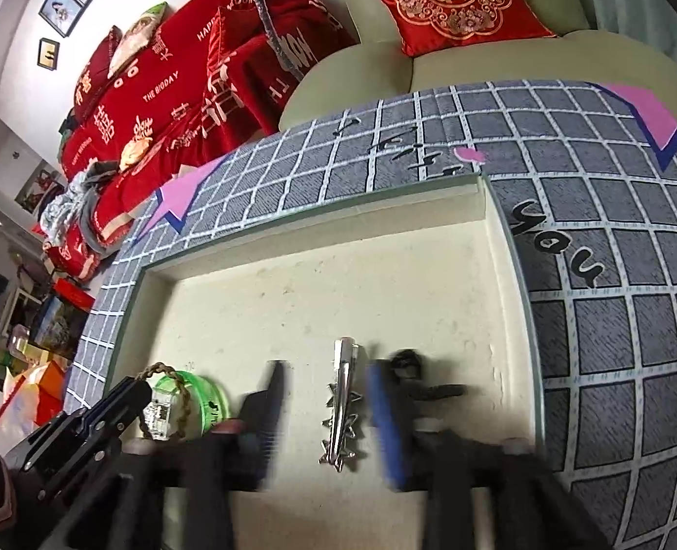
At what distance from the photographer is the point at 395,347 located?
0.472 feet

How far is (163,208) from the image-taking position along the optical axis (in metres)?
0.391

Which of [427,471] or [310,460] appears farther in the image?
[310,460]

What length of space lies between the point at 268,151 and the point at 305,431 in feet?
0.962

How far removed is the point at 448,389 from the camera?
121 mm

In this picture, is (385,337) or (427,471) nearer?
(427,471)

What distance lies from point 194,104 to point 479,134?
1.473 meters

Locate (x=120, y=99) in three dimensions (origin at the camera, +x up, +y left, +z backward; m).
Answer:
(1.090, 1.274, -1.208)

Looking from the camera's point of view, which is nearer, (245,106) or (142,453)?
(142,453)

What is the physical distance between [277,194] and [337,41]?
1135mm

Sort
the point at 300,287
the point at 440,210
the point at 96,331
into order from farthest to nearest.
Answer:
the point at 96,331 > the point at 300,287 > the point at 440,210

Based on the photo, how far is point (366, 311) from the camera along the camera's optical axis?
0.161m

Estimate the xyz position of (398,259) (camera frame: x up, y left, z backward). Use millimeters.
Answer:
(9, -34, -169)

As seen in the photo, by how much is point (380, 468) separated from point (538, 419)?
74mm

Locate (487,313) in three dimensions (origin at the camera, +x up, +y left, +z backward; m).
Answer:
(-0.018, -0.073, -0.133)

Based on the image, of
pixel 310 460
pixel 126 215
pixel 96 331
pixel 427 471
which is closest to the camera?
pixel 427 471

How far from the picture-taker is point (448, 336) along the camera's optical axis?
13.6 centimetres

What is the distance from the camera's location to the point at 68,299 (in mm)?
475

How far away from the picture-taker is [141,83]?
113.1 centimetres

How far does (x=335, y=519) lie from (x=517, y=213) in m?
0.191

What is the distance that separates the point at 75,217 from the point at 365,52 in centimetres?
229.5

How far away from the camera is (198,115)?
922mm

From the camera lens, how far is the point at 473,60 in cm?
46.5
